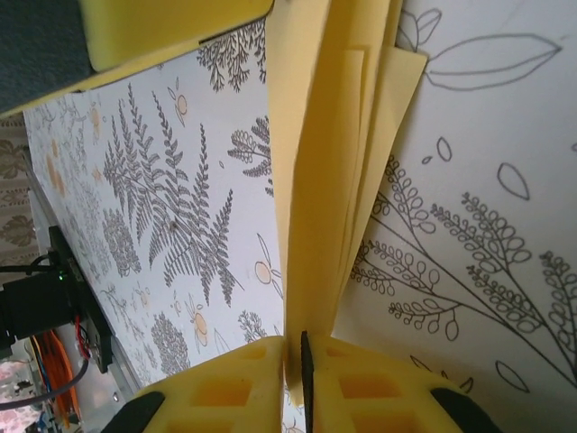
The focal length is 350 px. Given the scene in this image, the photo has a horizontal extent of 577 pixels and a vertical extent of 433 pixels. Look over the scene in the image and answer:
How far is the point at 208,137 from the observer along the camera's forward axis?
5.07 inches

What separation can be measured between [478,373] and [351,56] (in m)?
0.071

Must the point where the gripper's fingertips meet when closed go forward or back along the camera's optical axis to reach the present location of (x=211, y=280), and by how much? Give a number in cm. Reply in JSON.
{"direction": "forward", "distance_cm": 5.7}

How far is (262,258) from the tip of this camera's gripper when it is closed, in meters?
0.035

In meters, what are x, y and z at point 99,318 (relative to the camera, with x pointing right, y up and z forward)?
(-0.189, -0.101, 0.344)

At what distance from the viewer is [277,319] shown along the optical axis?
12.0 centimetres

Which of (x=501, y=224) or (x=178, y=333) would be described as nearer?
(x=501, y=224)

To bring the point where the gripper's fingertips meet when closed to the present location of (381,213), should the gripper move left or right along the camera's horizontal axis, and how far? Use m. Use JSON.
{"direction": "right", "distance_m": 0.019}

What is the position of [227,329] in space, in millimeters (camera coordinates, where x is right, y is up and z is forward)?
(-27, -48, 149)

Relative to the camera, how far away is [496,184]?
2.41 inches

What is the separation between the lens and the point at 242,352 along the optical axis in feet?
0.259

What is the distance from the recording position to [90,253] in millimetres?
330

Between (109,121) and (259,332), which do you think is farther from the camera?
(109,121)

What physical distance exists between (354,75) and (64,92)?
0.056 m

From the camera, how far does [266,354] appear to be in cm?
7.8

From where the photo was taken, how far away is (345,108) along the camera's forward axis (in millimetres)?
78

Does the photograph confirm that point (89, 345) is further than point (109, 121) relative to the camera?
Yes

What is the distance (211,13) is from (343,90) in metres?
0.031

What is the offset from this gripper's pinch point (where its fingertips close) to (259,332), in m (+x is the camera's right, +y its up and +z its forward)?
(-0.013, -0.008, 0.037)

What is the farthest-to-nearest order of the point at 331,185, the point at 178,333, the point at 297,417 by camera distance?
the point at 178,333 → the point at 297,417 → the point at 331,185

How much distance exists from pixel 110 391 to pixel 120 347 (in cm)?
10.0

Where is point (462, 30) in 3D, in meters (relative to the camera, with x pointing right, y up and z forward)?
(0.029, 0.032, 0.060)

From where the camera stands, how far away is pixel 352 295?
0.092 meters

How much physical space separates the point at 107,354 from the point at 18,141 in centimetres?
41.8

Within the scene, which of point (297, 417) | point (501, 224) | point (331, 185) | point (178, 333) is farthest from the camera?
point (178, 333)

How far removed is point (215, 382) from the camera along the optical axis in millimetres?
70

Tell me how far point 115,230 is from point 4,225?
520 millimetres
